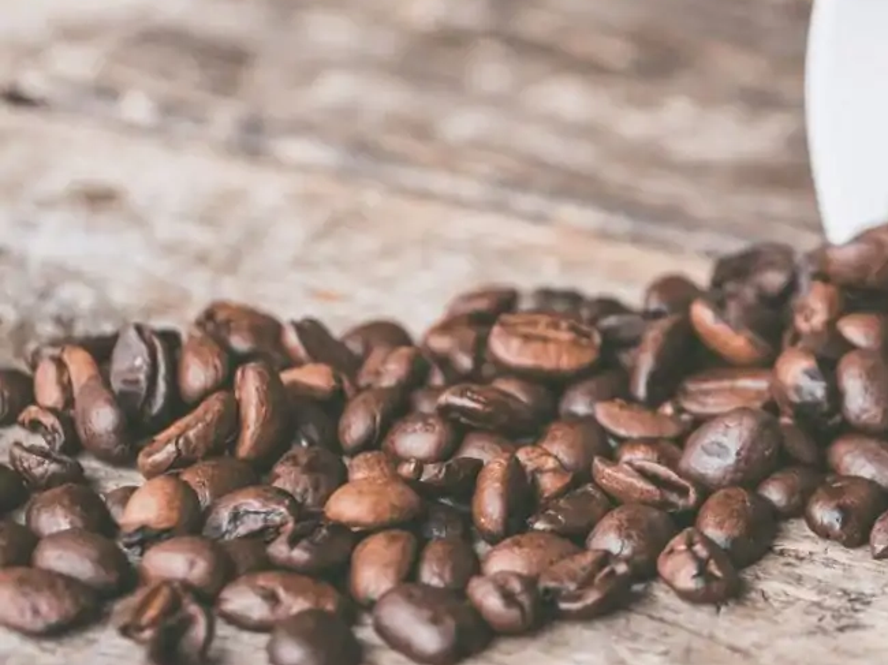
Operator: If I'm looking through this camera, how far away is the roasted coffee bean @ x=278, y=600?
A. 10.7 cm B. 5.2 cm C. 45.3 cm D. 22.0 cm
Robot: D. 22.0 cm
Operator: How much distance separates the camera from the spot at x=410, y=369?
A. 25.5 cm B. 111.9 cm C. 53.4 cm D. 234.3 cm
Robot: A. 25.5 cm
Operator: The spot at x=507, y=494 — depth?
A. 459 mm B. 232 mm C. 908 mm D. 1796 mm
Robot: B. 232 mm
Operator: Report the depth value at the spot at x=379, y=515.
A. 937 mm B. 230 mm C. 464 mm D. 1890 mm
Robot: B. 230 mm
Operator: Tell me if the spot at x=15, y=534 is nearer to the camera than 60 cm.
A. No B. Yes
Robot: B. Yes
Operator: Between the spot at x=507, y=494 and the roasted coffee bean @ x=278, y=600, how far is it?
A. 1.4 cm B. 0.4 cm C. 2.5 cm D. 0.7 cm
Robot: C. 2.5 cm
